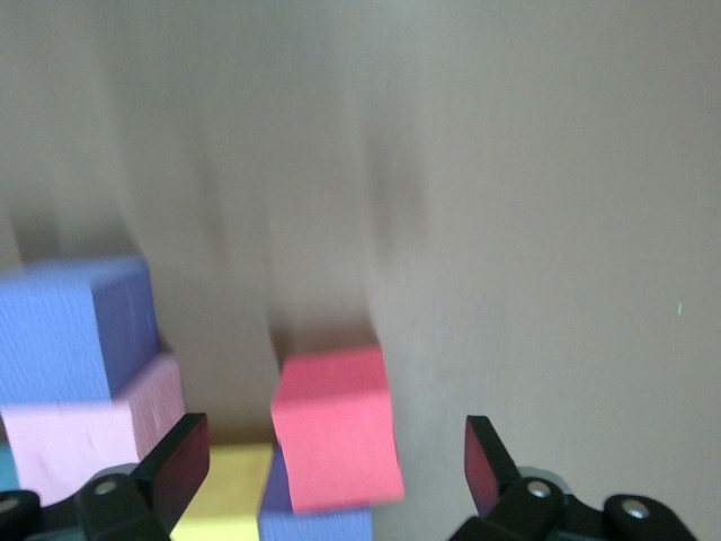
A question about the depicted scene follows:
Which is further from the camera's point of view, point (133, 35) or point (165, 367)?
point (165, 367)

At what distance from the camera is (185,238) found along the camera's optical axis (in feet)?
0.829

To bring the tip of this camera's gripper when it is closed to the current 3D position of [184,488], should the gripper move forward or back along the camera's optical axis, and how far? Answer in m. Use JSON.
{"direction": "back", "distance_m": 0.033}

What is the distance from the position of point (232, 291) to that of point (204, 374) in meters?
0.058

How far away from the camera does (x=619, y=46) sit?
0.237 metres

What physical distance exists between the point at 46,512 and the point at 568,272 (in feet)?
0.863

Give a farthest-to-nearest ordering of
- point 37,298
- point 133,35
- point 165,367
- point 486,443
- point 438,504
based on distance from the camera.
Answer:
point 438,504 → point 165,367 → point 133,35 → point 37,298 → point 486,443

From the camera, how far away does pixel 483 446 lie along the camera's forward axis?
0.127 m

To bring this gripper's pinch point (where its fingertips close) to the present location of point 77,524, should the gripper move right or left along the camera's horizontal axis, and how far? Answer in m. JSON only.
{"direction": "left", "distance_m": 0.054}

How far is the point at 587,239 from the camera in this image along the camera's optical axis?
0.260 m

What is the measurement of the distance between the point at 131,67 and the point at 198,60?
36 millimetres

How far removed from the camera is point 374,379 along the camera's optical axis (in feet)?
0.744

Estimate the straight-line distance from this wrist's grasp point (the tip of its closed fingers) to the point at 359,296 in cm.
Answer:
11.1

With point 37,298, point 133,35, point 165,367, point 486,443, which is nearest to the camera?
point 486,443

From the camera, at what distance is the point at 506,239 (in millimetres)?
259

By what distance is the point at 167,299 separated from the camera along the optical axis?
0.855 feet

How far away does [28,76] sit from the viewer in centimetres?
23.1

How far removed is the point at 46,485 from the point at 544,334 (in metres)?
0.287

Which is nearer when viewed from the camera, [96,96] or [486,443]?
[486,443]

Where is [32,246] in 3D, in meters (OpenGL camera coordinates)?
(-0.193, 0.017, -0.251)

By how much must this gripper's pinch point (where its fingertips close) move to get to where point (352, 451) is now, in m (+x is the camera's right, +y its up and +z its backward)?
(0.004, -0.024, -0.049)

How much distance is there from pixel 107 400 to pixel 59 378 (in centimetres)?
2.4

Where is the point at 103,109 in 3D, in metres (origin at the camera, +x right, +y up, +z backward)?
(-0.142, 0.090, -0.236)

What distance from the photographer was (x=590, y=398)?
0.284 meters

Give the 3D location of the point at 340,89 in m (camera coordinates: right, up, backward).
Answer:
(-0.013, 0.101, -0.238)

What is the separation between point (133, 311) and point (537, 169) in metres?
0.240

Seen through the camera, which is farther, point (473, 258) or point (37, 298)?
point (473, 258)
